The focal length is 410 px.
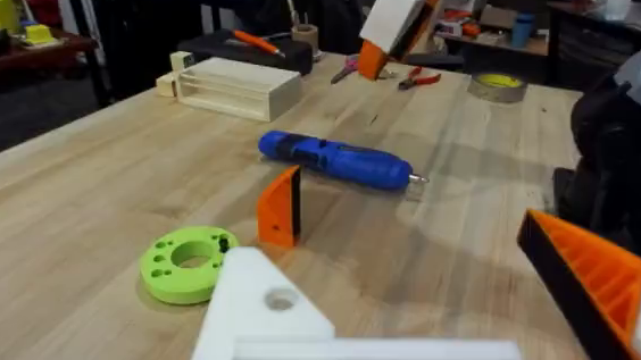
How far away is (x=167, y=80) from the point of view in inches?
29.40

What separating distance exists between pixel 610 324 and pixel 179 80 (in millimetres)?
706

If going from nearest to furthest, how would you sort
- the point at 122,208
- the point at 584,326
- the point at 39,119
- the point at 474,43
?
the point at 584,326, the point at 122,208, the point at 474,43, the point at 39,119

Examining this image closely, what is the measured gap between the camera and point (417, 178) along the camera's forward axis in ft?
1.705

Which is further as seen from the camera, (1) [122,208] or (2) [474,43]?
(2) [474,43]

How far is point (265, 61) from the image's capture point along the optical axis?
30.50 inches

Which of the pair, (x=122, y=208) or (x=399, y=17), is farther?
(x=122, y=208)

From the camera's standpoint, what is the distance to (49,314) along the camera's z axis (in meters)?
0.345

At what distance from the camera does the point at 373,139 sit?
63.6 cm

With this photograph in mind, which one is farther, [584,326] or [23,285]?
[23,285]

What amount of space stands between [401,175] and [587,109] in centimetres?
19.6

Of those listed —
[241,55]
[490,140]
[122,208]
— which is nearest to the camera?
[122,208]

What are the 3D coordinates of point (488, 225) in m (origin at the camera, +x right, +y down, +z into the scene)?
(0.189, 0.051, 0.460)

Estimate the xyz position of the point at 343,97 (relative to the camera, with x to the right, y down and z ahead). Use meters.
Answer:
(0.044, -0.156, 0.784)

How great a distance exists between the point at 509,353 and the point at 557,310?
1.027ft

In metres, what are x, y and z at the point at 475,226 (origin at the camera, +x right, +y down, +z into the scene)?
(0.174, 0.052, 0.457)

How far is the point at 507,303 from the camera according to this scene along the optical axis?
36.4 centimetres

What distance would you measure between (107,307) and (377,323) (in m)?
0.229

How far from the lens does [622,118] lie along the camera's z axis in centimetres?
36.7

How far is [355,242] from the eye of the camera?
43.0cm

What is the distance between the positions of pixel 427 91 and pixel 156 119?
0.504 metres

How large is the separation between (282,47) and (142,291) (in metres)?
0.586

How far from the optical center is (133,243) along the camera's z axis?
1.383 feet
